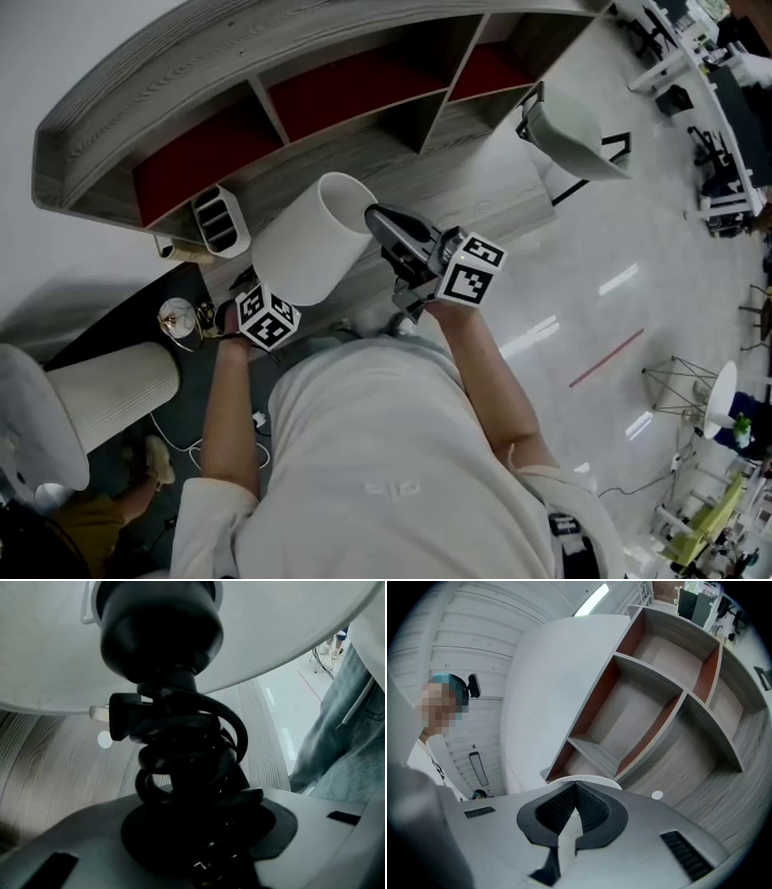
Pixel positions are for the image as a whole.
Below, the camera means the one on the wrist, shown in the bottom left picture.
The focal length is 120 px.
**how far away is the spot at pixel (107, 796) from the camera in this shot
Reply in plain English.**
In camera coordinates, the spot at pixel (107, 796) has a depth of 0.323 metres.

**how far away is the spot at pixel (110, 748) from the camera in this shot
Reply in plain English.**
In camera coordinates, the spot at pixel (110, 748) has a depth of 0.356 metres.

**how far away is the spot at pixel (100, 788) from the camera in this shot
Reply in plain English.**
In camera coordinates, the spot at pixel (100, 788) has a depth of 0.307 metres.

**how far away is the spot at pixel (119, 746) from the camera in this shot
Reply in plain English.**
In camera coordinates, the spot at pixel (119, 746) has a depth of 0.392 metres.

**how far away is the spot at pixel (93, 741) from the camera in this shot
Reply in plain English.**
In camera coordinates, the spot at pixel (93, 741) has a depth of 0.300 metres.

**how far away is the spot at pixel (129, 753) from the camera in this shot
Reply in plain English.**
In camera coordinates, the spot at pixel (129, 753) has a depth of 0.406 metres.

